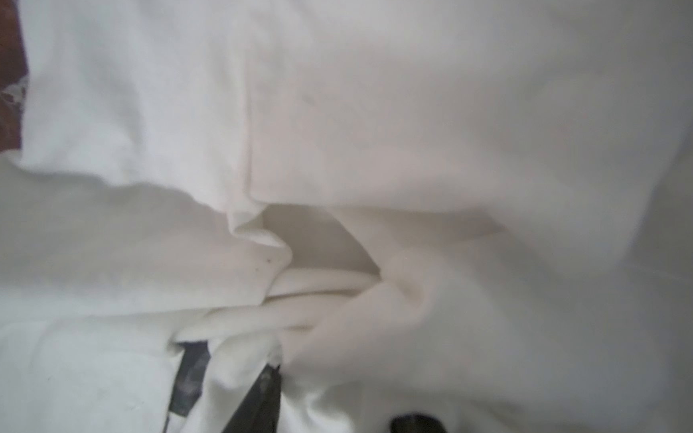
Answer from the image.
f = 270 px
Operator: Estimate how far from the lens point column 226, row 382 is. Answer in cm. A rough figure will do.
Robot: 10 cm
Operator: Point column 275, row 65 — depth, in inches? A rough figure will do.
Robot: 3 in
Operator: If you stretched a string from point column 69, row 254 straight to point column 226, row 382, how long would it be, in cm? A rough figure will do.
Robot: 8 cm
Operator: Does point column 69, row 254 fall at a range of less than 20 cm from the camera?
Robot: yep
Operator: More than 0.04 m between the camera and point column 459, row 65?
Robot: yep
